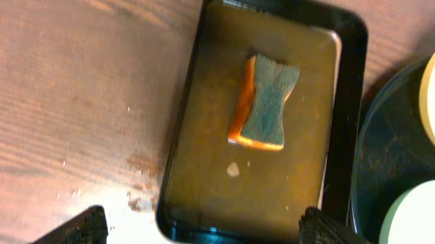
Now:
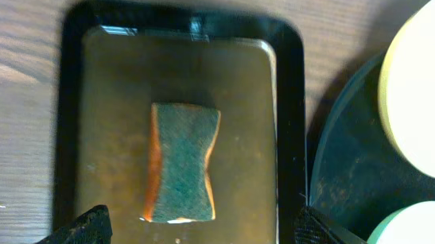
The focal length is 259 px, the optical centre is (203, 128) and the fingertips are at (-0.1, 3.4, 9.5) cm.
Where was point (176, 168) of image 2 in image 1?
[262, 103]
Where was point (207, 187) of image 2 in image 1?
[281, 123]
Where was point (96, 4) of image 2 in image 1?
out of view
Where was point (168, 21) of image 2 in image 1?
[268, 2]
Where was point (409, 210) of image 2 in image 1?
[423, 186]
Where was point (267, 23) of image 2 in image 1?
[343, 15]
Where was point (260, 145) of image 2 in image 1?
[319, 108]
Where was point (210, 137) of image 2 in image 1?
[290, 86]
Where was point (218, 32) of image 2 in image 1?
[302, 19]
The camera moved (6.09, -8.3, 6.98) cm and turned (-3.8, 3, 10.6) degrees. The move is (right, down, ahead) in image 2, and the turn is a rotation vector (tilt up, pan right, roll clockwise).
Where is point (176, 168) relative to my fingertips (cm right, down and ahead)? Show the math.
In image 1: (262, 103)
Lens distortion: small
Without the rotation = (262, 103) rotated by (3.8, -3, -10.6) degrees = (241, 77)
Disparity in y = 77 − 168 = -91 px
Pixels from centre = 77 − 128 = -51 px
Depth = (focal length × move down − pixels from centre × move ahead) / disparity = (259 × (-8.3) − (-51) × 6.98) / (-91) = (-2149.7 − (-355.98)) / (-91) = -1793.72 / (-91) = 19.7 cm
Right of the camera = (x − centre x) × depth / focal length = (176 − 203) × 19.7 / 259 = -2.1 cm
Down from the camera = (y − centre y) × depth / focal length = (168 − 128) × 19.7 / 259 = 3.0 cm
Offset = (right, down, depth) − fingertips = (-2.1, 3.0, 19.7) − (-0.1, 3.4, 9.5) = (-2.0, -0.4, 10.2) cm
Is that point where the fingertips would close? no
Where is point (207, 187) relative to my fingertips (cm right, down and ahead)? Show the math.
In image 1: (281, 123)
Lens distortion: small
Without the rotation = (281, 123) rotated by (3.8, -3, -10.6) degrees = (263, 93)
Disparity in y = 93 − 187 = -94 px
Pixels from centre = 93 − 128 = -35 px
Depth = (focal length × move down − pixels from centre × move ahead) / disparity = (259 × (-8.3) − (-35) × 6.98) / (-94) = (-2149.7 − (-244.3)) / (-94) = -1905.4 / (-94) = 20.3 cm
Right of the camera = (x − centre x) × depth / focal length = (207 − 203) × 20.3 / 259 = 0.3 cm
Down from the camera = (y − centre y) × depth / focal length = (187 − 128) × 20.3 / 259 = 4.6 cm
Offset = (right, down, depth) − fingertips = (0.3, 4.6, 20.3) − (-0.1, 3.4, 9.5) = (0.4, 1.2, 10.8) cm
Is that point where the fingertips would close? no
